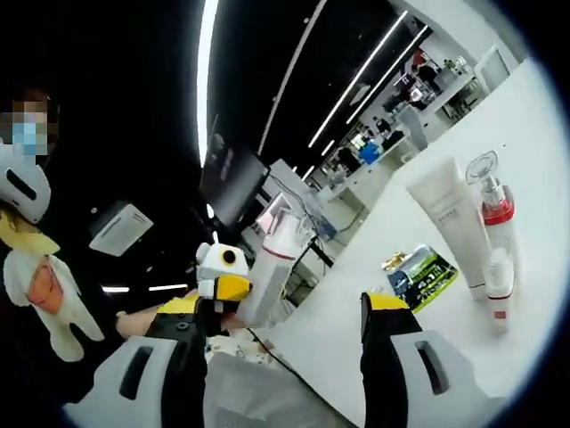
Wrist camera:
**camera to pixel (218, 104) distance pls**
227.2 centimeters.

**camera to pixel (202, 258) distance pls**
28.9 centimeters.

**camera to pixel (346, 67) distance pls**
320.5 centimeters.

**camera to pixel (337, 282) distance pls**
56.2 centimeters.

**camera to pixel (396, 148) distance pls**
218.7 centimeters.

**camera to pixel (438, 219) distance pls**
13.8 centimeters.

